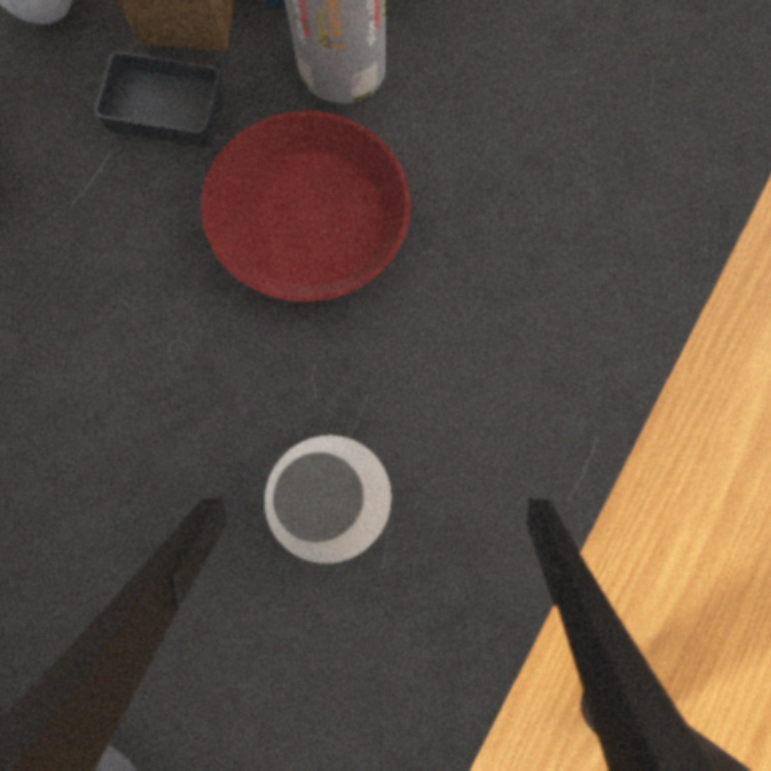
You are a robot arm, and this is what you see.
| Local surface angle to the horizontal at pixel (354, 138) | 53 degrees |
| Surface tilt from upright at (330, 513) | 90 degrees |
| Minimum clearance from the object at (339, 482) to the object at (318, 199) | 3.2 inches |
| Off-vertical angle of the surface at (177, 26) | 0 degrees |
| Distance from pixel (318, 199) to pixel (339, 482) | 8.0 inches |
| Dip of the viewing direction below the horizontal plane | 78 degrees |
